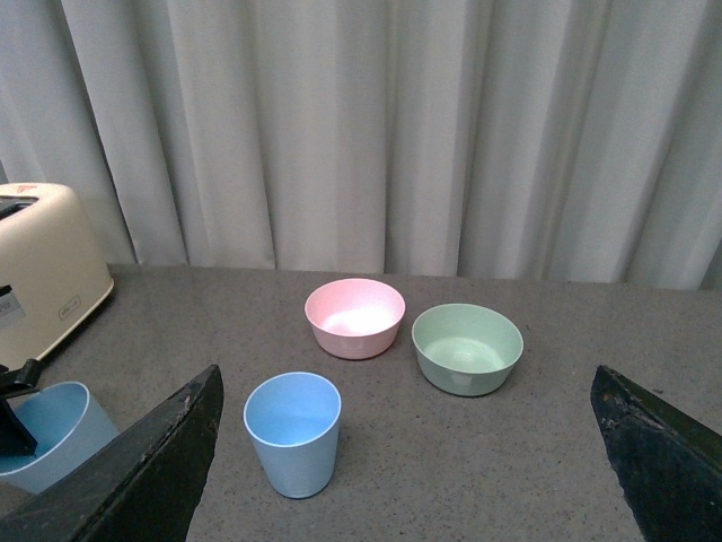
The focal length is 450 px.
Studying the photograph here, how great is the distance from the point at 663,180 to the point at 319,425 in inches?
23.00

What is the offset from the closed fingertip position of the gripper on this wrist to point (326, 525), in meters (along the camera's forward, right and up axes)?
(0.254, -0.036, -0.176)

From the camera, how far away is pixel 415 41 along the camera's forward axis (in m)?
0.544

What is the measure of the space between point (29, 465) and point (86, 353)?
24.2cm

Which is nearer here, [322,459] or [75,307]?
[322,459]

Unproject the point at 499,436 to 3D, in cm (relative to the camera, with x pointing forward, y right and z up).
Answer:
(42.8, 13.1, -15.3)

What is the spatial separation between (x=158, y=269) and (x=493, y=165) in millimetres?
535

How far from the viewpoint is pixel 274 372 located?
0.507 metres

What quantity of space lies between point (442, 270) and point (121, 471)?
646 millimetres

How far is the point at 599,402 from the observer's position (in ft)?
0.316

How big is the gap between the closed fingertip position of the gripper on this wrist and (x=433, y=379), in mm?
389

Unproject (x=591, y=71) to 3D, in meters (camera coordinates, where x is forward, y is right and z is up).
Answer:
(0.572, 0.296, 0.263)

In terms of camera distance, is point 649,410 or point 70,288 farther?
point 70,288

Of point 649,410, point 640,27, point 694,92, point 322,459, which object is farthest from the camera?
point 694,92

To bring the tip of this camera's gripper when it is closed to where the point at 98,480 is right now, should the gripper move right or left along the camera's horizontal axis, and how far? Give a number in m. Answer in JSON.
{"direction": "left", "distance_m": 0.047}

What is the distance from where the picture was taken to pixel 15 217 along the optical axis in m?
0.485

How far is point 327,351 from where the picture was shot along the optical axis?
53.5 cm

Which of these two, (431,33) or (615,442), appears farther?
(431,33)

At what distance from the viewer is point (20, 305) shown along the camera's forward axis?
1.579 ft

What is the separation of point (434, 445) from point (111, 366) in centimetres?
37.8

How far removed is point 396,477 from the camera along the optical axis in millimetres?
391

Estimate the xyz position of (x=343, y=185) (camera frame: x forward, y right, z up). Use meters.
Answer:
(0.619, -0.025, 0.125)

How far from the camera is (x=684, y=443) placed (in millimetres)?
73

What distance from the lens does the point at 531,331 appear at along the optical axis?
1.867 feet

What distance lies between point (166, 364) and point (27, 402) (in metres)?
0.168

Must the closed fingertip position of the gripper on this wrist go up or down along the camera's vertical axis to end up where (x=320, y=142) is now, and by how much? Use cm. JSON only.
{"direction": "up", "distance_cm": 19.9}

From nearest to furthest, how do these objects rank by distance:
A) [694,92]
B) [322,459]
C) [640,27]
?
[322,459], [640,27], [694,92]
